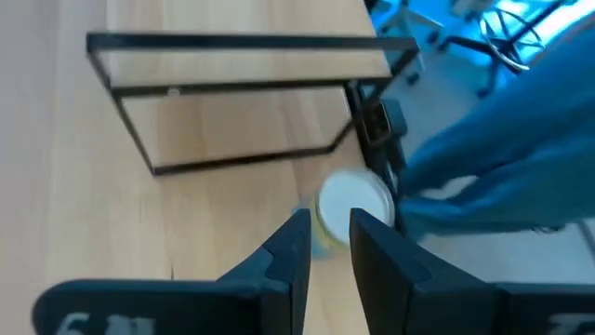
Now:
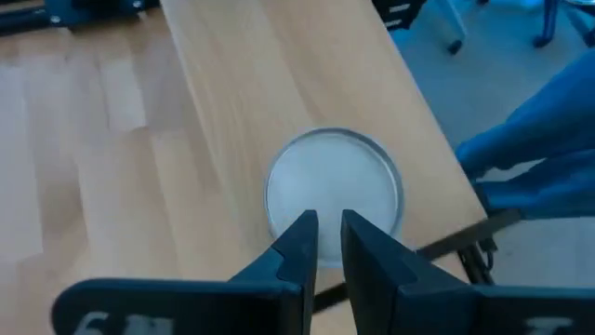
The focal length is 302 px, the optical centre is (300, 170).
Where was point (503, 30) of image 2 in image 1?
[455, 76]
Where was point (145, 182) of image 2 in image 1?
[43, 25]
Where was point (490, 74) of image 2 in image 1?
[439, 110]
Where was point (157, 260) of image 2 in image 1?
[30, 101]
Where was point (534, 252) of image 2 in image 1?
hidden
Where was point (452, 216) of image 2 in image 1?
[355, 59]
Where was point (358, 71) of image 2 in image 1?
out of view
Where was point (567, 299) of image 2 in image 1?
on the gripper
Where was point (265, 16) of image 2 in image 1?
out of view
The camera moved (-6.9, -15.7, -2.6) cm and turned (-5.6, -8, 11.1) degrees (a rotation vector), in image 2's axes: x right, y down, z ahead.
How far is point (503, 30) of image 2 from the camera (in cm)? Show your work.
Same point in image 1: (455, 76)
Lens distortion: small
Corrected for the turn = (455, 76) rotated by (5.6, 8, -11.1) degrees = (493, -4)
Parallax in y = -4 − 30 = -34 px
Pixels from centre = -4 − 170 = -174 px
Depth = (focal length × move down − pixels from centre × move ahead) / parallax = (302 × (-15.7) − (-174) × (-2.6)) / (-34) = (-4741.4 − 452.4) / (-34) = -5193.8 / (-34) = 152.8 cm
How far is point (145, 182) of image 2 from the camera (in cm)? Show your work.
Same point in image 1: (43, 25)
Lens distortion: small
Corrected for the turn = (43, 25) rotated by (5.6, 8, -11.1) degrees = (76, 51)
Parallax in y = 51 − 182 = -131 px
Pixels from centre = 51 − 170 = -119 px
Depth = (focal length × move down − pixels from centre × move ahead) / parallax = (302 × (-15.7) − (-119) × (-2.6)) / (-131) = (-4741.4 − 309.4) / (-131) = -5050.8 / (-131) = 38.6 cm
